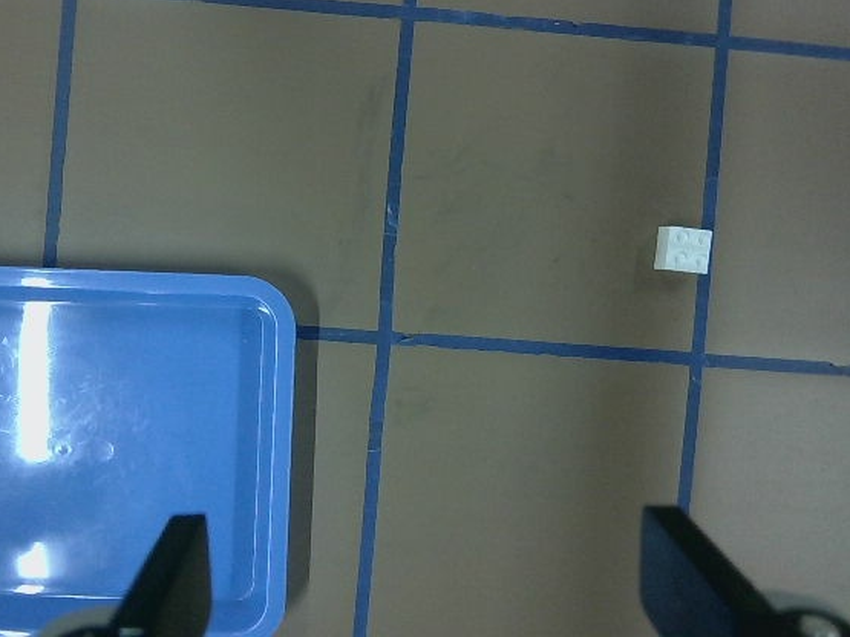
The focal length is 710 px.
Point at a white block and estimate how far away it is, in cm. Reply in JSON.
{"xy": [682, 247], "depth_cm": 52.4}
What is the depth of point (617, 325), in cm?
53.3
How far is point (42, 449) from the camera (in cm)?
51.3
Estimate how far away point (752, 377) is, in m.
0.539
